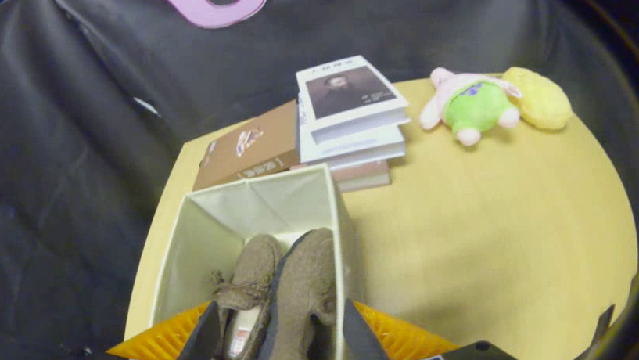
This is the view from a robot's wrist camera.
Of the flat brown book near (249, 148) and the open cream storage box near (193, 239), the camera is closer to the open cream storage box.
Of the surface at (133, 91) and the surface at (430, 325), the camera is closer to the surface at (430, 325).
Of the surface at (384, 229) and the surface at (247, 124), the camera is closer to the surface at (384, 229).
Of the surface at (112, 305) and the surface at (170, 336), the camera is closer to the surface at (170, 336).
The distance from the camera to the surface at (158, 35) is 57 centimeters.
